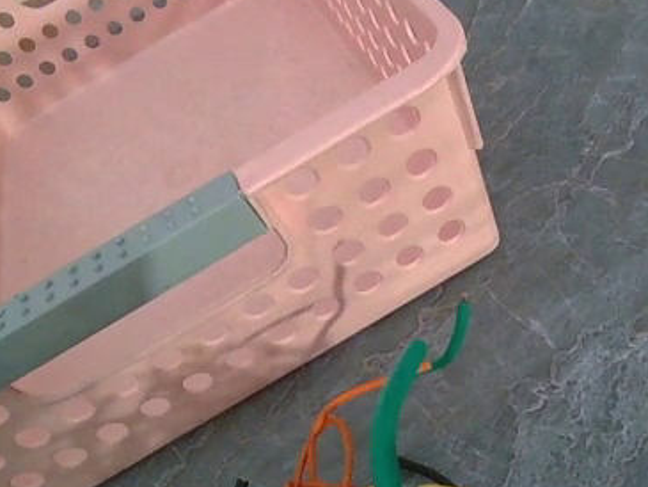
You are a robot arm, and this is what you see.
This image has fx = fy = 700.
For this image, determine the depth of the spot at column 426, row 471. Give it in mm.
186 mm

Work out how much farther the spot at column 158, row 143 lies from the camera than the spot at column 625, row 377 does. Give it in mm.
174 mm

Between the spot at column 558, row 182 and the spot at column 251, row 452, how far is it in mm?
134 mm

Is the spot at column 558, row 182 less than 100 mm away from where the picture was taken?
No

What depth would a depth sensor at the camera report for the spot at column 544, row 180 in mm?
235 mm

